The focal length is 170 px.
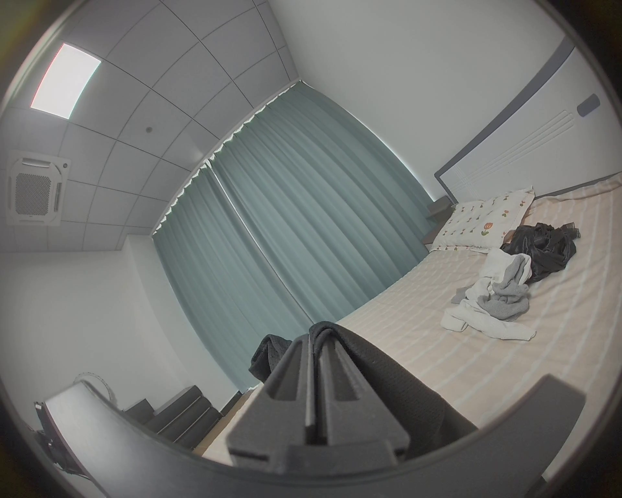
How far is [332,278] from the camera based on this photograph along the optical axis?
161.7 cm

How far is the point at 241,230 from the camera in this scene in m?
1.81

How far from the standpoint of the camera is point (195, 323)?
199.4 centimetres

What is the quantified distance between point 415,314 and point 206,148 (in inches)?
107.74

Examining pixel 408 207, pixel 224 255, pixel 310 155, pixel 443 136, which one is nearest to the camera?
pixel 443 136

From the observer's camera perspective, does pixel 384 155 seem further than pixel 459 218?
Yes

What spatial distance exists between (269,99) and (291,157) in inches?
40.58

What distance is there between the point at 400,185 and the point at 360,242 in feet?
2.34

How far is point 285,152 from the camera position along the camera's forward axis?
5.601ft

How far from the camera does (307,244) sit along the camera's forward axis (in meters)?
1.67

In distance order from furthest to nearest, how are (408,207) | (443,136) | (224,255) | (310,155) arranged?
(224,255) → (310,155) → (408,207) → (443,136)

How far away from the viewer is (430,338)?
47.1 cm

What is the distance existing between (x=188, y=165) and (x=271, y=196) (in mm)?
1365

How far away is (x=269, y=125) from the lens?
175.3 cm

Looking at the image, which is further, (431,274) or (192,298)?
(192,298)

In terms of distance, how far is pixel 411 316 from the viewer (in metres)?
0.68

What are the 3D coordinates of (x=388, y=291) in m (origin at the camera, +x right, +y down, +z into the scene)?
(0.571, 0.307, 1.131)

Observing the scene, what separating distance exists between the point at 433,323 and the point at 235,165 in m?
2.33

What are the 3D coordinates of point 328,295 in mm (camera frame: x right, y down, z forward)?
(182, 464, 1625)

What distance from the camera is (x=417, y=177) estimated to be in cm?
140.6

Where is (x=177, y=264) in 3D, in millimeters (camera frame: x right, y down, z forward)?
(-1947, 231, 2063)

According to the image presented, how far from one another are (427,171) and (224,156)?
231.9 cm
